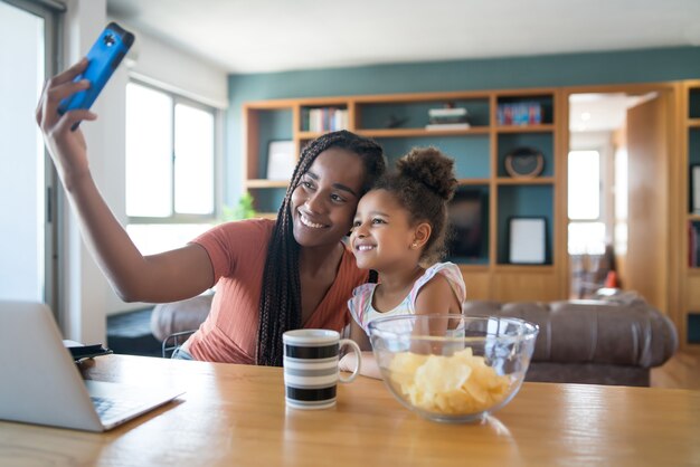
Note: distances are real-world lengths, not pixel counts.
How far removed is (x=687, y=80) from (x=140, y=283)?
5522 mm

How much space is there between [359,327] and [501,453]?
0.81m

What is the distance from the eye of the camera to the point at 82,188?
0.98 metres

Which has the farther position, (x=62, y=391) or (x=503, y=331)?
(x=503, y=331)

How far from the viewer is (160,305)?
286 centimetres

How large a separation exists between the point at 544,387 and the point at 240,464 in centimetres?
57

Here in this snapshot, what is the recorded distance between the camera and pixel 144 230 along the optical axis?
5.12 m

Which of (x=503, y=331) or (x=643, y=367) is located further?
(x=643, y=367)

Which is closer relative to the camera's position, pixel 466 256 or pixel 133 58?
pixel 133 58

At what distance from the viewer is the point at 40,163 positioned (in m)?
3.61

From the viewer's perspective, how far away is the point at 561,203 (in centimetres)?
546

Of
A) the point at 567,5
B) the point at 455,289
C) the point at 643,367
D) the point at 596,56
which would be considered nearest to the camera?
the point at 455,289

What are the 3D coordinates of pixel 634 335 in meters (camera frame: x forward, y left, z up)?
(2.33, -1.09, -0.39)

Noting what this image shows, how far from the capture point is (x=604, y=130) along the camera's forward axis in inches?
384

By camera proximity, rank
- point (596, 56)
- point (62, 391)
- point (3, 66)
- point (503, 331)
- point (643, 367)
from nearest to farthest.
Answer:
point (62, 391), point (503, 331), point (643, 367), point (3, 66), point (596, 56)

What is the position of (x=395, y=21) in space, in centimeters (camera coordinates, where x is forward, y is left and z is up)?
(469, -35, 164)

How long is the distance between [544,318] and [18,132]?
3.11 m

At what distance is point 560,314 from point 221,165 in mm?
4773

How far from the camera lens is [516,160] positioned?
19.0 feet

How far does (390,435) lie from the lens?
0.78 m

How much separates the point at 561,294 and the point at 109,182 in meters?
3.90

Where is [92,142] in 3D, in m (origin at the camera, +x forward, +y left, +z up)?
(3.77, 1.60, 0.57)

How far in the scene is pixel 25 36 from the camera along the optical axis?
3584 mm
